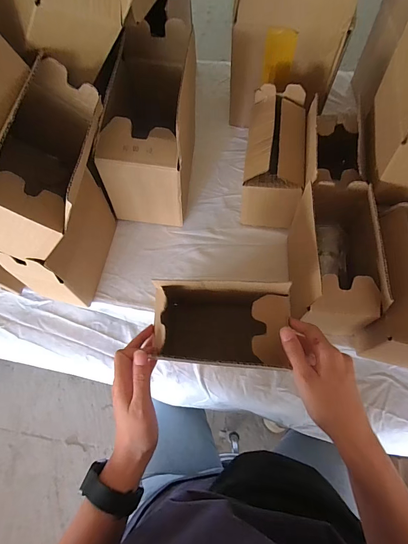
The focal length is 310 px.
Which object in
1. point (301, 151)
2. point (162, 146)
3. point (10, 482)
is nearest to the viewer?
point (162, 146)

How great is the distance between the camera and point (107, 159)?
0.466m

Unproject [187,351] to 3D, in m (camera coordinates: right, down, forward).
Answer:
(-0.029, 0.137, 0.532)

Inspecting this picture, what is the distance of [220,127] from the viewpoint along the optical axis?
27.67 inches

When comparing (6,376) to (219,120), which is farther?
(6,376)

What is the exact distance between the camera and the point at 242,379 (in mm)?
490

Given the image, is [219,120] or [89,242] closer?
[89,242]

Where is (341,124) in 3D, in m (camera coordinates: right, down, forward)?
(0.229, -0.247, 0.529)

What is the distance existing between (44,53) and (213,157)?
1.237 feet

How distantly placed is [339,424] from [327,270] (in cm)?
26.1

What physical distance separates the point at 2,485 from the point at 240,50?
1.355 metres

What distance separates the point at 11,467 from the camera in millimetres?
986

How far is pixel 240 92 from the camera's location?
24.49 inches

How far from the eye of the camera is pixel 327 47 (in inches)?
20.64

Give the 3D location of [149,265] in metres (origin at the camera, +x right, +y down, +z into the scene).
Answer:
(-0.102, -0.013, 0.576)

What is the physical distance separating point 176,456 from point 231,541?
0.985 feet

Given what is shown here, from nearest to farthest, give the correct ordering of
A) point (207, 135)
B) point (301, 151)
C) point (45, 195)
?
point (45, 195), point (301, 151), point (207, 135)

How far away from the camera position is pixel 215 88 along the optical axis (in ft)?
2.462

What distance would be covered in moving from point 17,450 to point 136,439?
3.197 ft

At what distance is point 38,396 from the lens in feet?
3.478

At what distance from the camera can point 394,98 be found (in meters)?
0.412

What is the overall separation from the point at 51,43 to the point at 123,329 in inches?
15.65

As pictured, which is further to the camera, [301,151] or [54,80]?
[301,151]
